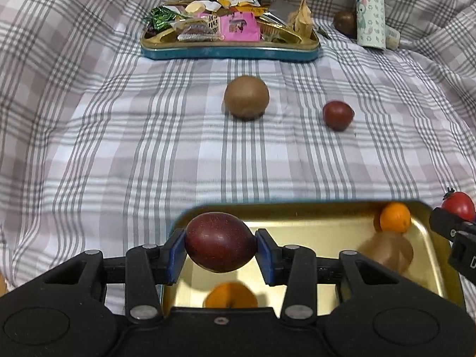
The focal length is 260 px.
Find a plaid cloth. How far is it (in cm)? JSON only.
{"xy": [72, 143], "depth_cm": 30.8}
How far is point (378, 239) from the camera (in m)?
0.217
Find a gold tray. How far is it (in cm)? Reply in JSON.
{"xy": [328, 229], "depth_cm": 25.9}
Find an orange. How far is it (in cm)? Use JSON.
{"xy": [395, 216], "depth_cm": 23.6}
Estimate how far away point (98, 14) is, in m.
0.357
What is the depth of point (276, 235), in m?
0.255
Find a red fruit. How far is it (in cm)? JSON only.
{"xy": [220, 243], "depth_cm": 12.6}
